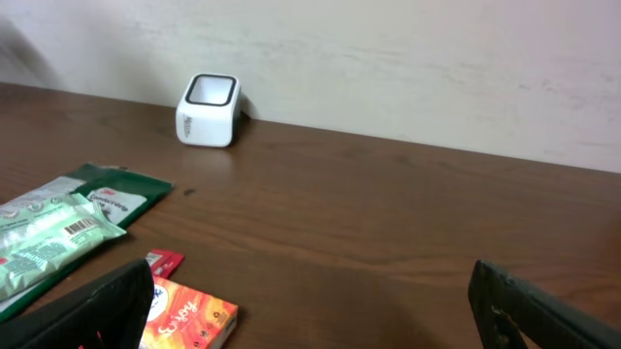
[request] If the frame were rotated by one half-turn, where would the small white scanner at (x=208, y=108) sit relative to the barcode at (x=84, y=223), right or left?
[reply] Left
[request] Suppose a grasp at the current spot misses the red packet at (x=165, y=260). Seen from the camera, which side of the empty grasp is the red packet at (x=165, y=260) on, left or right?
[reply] Left
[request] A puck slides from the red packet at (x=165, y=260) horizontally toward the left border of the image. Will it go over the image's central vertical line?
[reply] No
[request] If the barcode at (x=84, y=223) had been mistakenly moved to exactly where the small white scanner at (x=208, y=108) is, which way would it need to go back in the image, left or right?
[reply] Left
